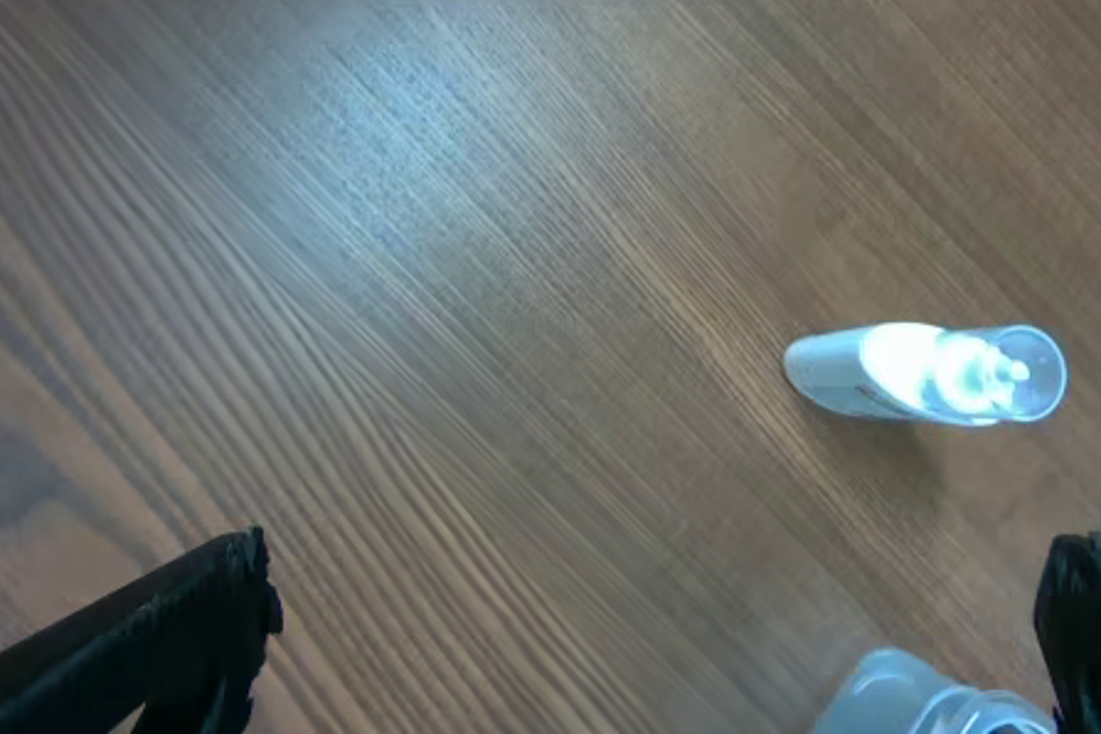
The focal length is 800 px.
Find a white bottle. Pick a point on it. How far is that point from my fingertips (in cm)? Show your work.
Where the fingertips would meet: at (652, 575), depth ≈ 9.5 cm
White bottle: at (900, 368), depth ≈ 28.3 cm
Forward = object depth − fingertip depth = 28.3 − 9.5 = 18.8 cm
Right of the fingertips ≈ 8.6 cm
Down from the fingertips ≈ -0.7 cm
Straight-line distance = √(forward² + right² + down²) = √(18.8² + 8.6² + (-0.7)²) = 20.7 cm
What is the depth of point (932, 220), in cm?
40.2
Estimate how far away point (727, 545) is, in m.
0.36
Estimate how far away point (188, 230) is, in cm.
33.9
